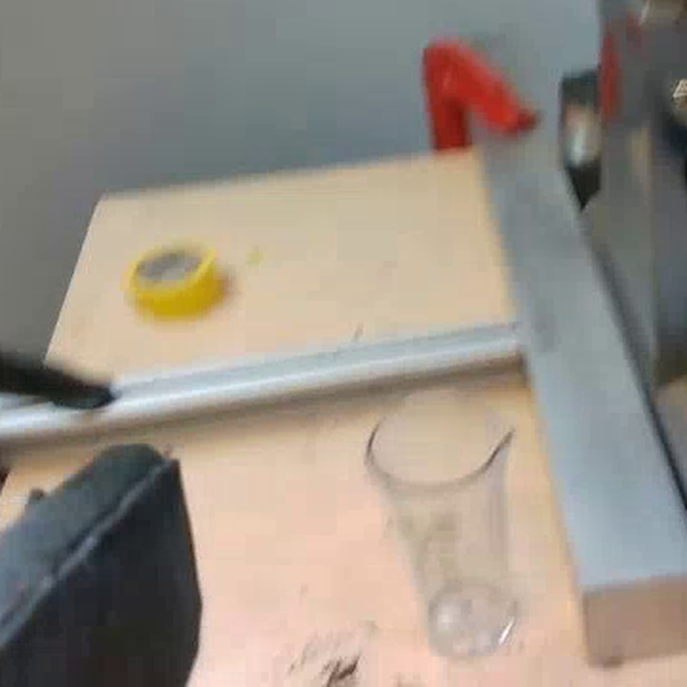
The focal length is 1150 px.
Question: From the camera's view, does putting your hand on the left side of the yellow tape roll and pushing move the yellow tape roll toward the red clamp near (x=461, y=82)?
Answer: yes

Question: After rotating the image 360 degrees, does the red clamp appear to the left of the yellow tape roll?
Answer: no

